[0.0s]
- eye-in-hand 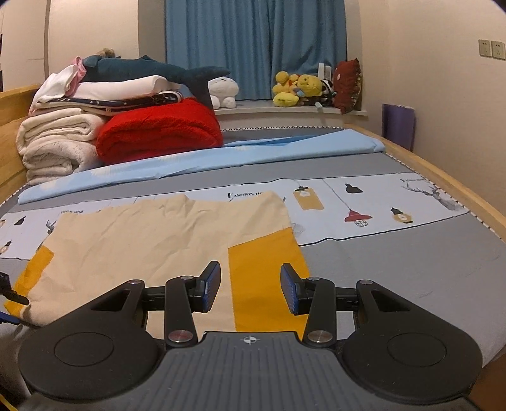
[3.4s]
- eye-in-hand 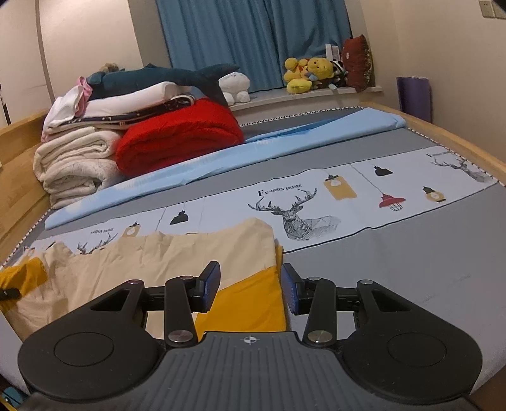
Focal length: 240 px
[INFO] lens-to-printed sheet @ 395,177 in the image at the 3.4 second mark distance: 59 centimetres
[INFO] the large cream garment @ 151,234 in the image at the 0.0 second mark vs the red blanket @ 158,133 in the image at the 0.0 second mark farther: the red blanket
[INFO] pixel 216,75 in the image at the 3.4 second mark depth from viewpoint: 96 centimetres
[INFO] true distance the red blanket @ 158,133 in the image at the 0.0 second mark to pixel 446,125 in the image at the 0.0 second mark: 145 centimetres
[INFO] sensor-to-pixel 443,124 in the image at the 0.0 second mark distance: 92 centimetres
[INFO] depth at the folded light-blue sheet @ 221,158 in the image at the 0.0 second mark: 92 centimetres
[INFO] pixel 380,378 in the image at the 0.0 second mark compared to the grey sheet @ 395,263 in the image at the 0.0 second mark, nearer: pixel 380,378 in the image at the 0.0 second mark
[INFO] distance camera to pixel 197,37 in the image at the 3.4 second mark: 162 centimetres
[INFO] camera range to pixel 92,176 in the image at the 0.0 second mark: 84 centimetres
